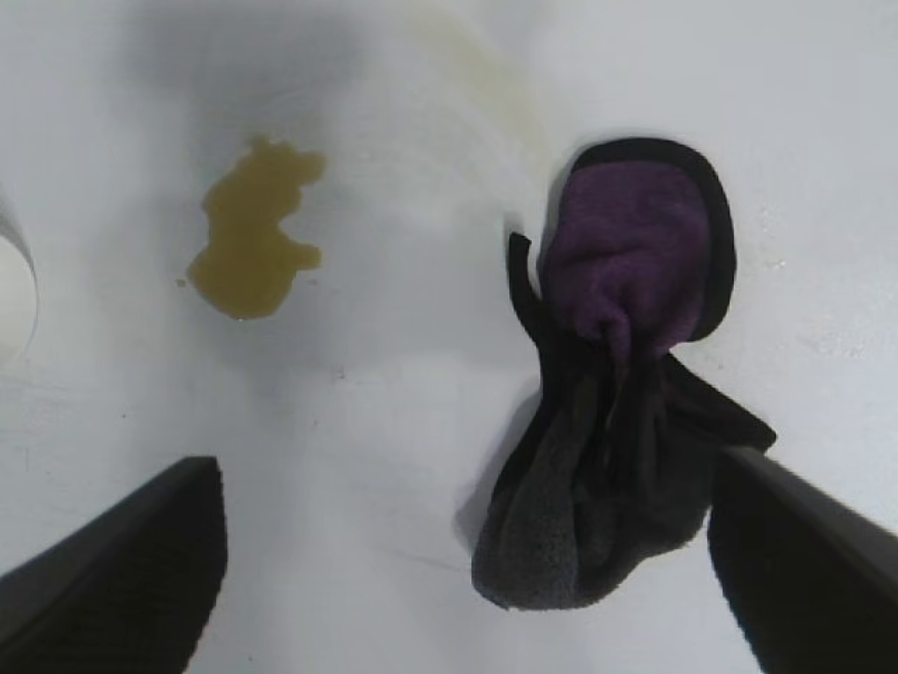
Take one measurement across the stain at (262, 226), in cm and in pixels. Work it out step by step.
Physical span ~ 7.3 cm
Opposite edges: (242, 319), (282, 142)
Span in pixels = sqrt((282 - 242)**2 + (319 - 142)**2) = 181 px
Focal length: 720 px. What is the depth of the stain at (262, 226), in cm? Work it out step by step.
Depth = focal length * physical span / span in pixels = 720 * 7.3 / 181 = 29.0 cm
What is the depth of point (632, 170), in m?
0.254
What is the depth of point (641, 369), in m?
0.244
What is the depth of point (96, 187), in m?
0.308
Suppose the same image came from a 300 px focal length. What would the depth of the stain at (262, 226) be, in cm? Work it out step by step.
Depth = focal length * physical span / span in pixels = 300 * 7.3 / 181 = 12.1 cm
